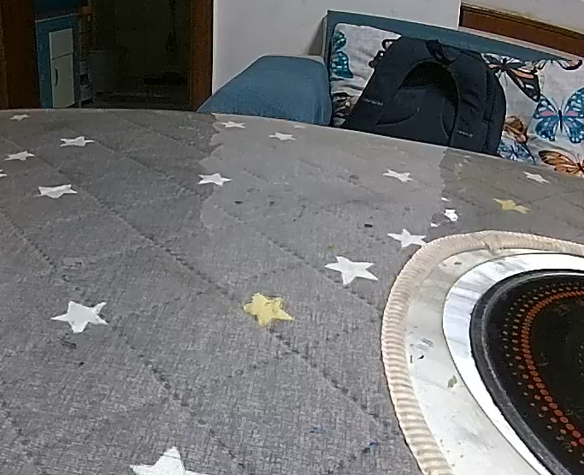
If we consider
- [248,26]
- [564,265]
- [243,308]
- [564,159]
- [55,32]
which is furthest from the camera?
[55,32]

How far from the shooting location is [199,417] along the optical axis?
0.199 metres

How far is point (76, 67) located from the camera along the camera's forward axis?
324.0 centimetres

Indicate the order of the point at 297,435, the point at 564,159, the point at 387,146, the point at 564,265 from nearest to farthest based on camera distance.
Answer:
the point at 297,435, the point at 564,265, the point at 387,146, the point at 564,159

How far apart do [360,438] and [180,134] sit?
0.370 m

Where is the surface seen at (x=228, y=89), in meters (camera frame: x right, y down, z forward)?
(-0.121, -0.314, 1.319)

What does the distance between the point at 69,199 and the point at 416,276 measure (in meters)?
0.207

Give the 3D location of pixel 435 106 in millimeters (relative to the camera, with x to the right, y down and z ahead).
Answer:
(317, -294, 1358)

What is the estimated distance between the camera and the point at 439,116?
4.439ft

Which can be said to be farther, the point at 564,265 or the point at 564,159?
the point at 564,159

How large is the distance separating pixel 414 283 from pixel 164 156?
0.227 m

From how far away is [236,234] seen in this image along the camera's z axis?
337mm

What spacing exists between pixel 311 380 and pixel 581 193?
1.230 feet

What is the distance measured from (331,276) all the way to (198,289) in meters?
0.064

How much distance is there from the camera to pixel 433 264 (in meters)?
0.329

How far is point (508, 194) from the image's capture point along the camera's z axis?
0.456 meters

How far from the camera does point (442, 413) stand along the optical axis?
21.7 cm

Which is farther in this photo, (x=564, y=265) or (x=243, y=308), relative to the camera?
(x=564, y=265)

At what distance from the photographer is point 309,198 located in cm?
39.6

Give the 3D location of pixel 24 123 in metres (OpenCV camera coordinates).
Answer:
(-0.241, -0.116, 0.555)

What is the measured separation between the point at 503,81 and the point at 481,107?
475 millimetres

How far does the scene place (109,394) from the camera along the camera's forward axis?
0.669ft

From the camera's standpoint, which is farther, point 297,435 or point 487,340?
point 487,340
